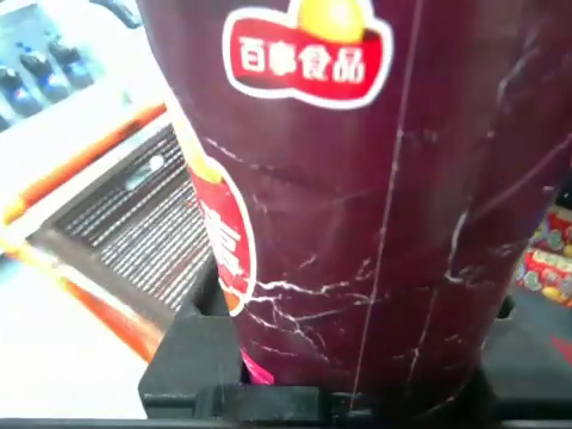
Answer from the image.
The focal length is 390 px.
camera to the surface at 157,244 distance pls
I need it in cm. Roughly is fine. around 59 cm
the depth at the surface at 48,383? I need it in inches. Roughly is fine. around 58 in
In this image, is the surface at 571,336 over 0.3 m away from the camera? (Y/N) Y
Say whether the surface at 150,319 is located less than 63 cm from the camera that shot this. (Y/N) Y
